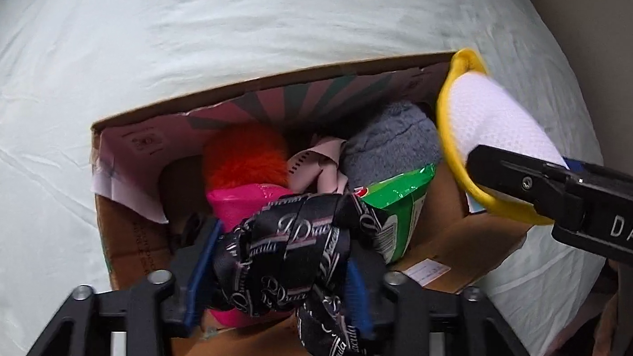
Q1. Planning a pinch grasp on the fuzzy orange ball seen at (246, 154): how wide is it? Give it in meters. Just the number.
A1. 0.061

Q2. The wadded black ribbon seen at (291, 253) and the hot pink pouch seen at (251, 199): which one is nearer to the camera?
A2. wadded black ribbon

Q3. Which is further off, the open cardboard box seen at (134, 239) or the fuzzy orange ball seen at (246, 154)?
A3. fuzzy orange ball

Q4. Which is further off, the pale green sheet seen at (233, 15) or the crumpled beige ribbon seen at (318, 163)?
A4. pale green sheet

